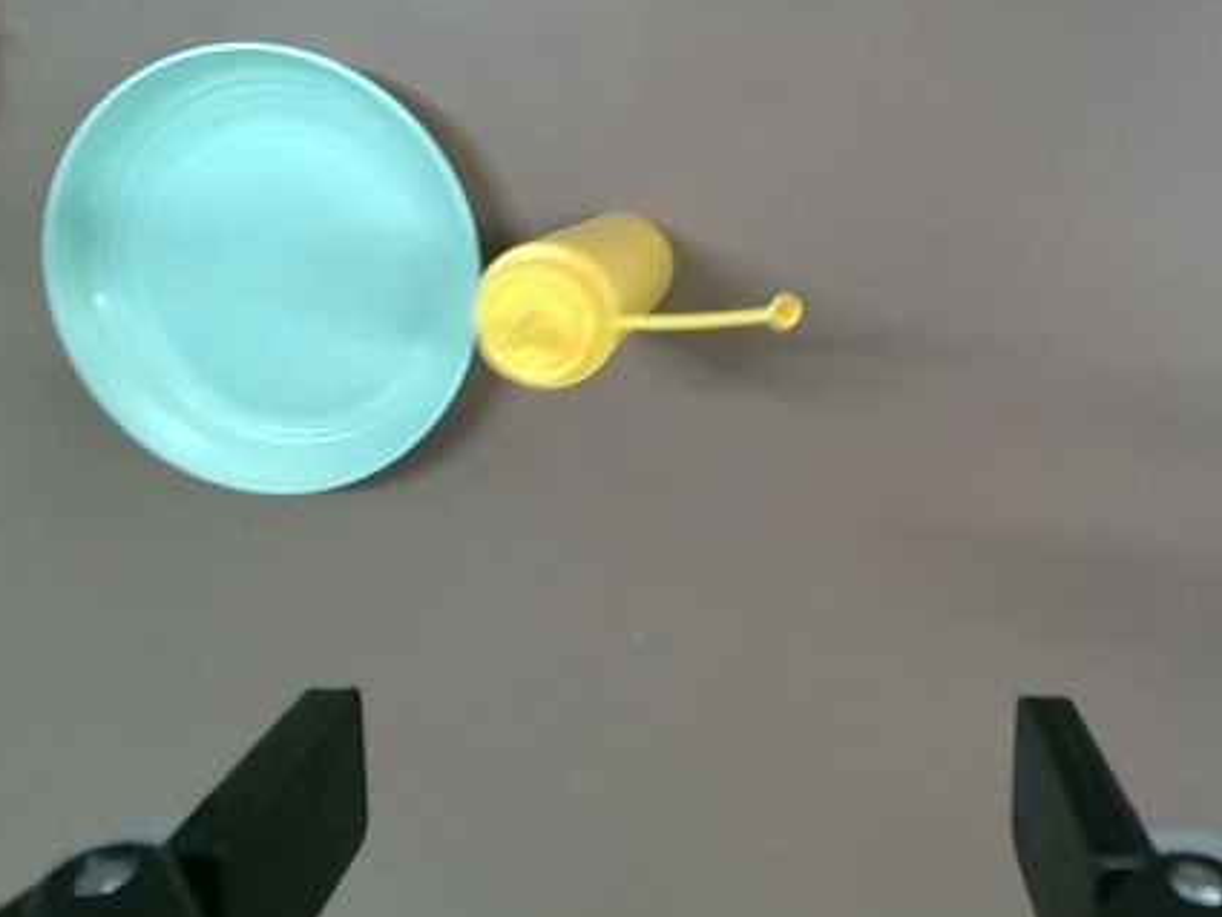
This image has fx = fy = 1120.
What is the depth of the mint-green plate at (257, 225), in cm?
49.7
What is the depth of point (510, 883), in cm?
55.7
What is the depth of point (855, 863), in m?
0.541
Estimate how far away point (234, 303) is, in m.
0.507
